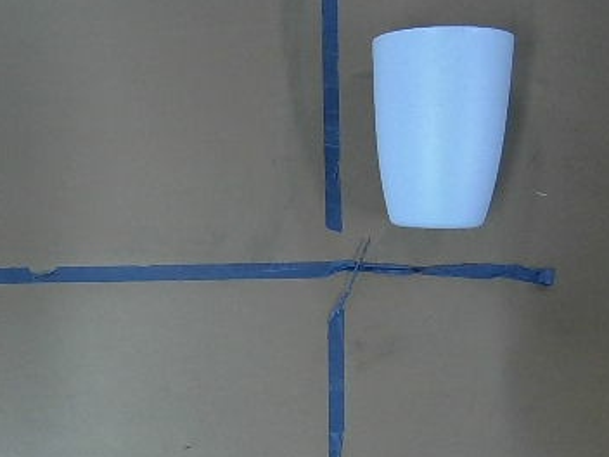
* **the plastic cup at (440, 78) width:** 70 mm
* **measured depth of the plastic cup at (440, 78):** 431 mm
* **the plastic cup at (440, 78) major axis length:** 107 mm
